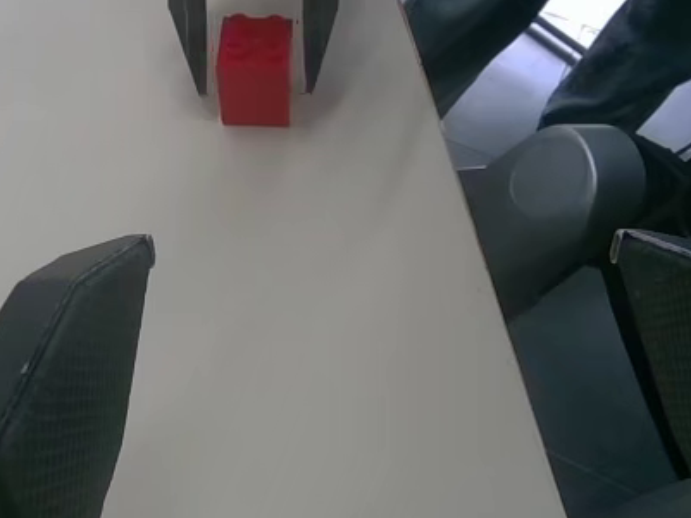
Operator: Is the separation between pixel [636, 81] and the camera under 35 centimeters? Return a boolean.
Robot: False
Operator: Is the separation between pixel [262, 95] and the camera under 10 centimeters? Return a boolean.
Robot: False
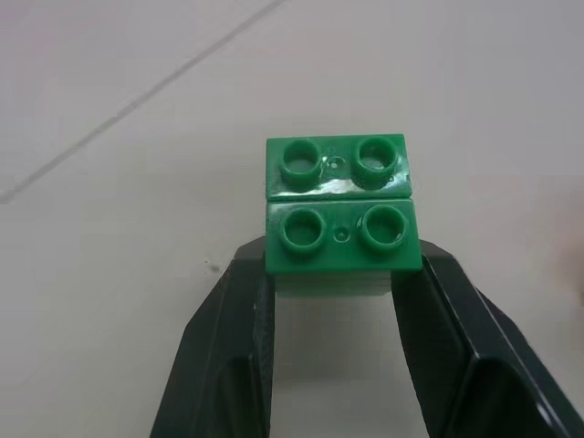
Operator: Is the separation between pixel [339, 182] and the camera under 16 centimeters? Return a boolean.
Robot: True
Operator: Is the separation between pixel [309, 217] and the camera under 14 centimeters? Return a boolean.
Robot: True
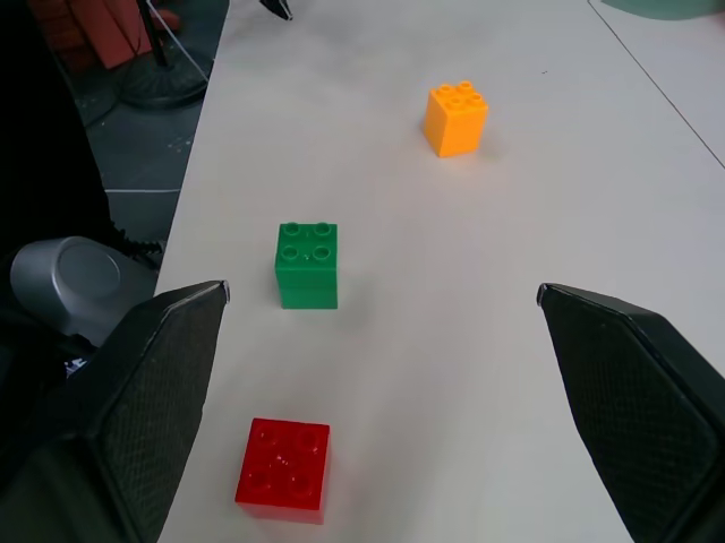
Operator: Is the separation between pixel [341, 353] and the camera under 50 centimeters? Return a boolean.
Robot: True
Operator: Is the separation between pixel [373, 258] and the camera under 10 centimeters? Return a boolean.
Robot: False
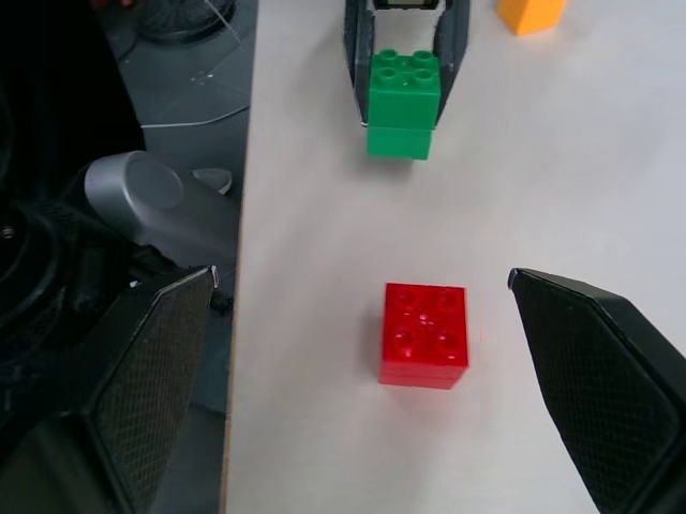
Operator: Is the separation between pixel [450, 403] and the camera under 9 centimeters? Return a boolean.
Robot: False
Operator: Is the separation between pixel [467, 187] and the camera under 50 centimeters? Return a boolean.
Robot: True
